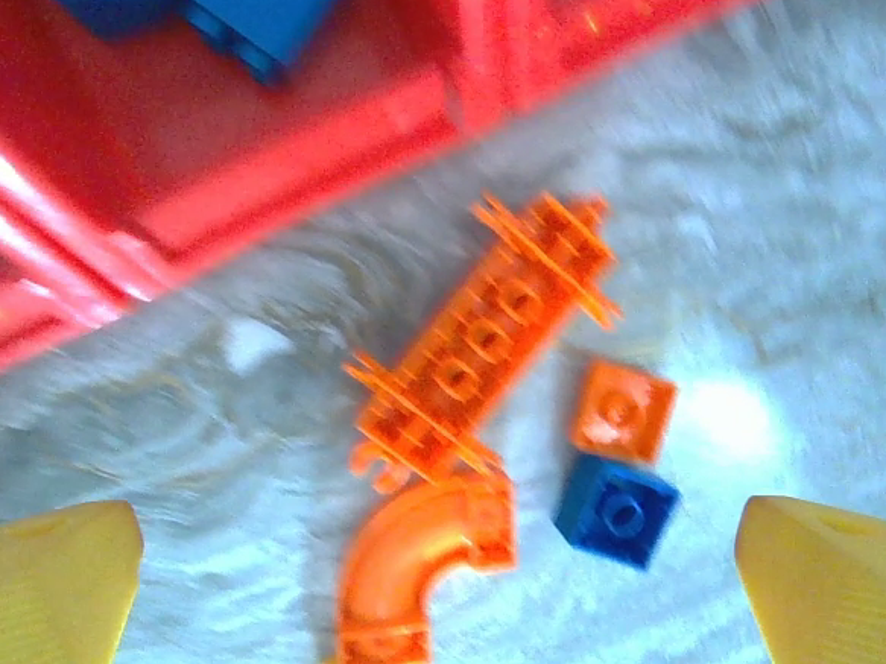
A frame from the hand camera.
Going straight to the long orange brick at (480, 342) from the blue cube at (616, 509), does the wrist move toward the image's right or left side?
left

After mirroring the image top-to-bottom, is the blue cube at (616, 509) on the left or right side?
right

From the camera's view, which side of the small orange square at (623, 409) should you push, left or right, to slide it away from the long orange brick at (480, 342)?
left

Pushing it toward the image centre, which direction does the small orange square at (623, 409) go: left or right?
left

